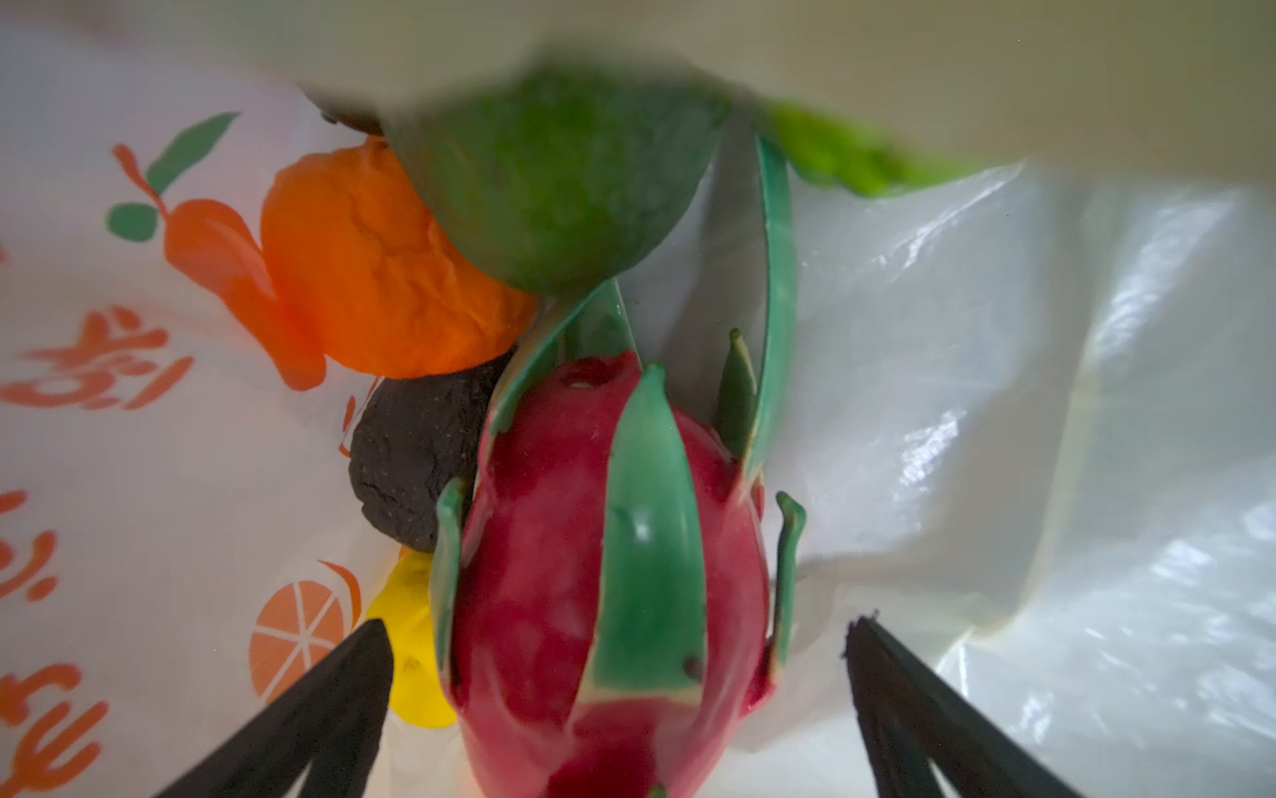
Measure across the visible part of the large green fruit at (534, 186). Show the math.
Real span ≈ 5.0 cm
Edge pixels: (435, 216), (719, 131)
Apparent span = √((719 − 435)² + (216 − 131)²) = 296 px
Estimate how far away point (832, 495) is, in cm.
15.0
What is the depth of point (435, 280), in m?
0.108
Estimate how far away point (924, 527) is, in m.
0.143
